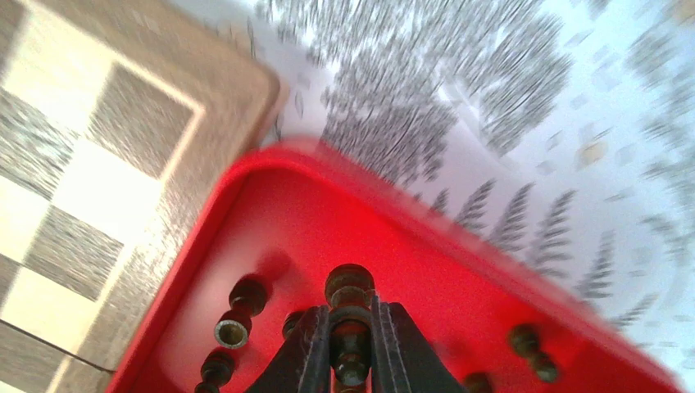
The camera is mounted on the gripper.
Input: Does the corner square located at (138, 124) stretch wider than 4.9 centimeters? Answer yes or no.
Output: No.
Input: Tell me which of the corner square located at (138, 124) and the red tray located at (302, 216) is more distant from the lens.
Output: The red tray.
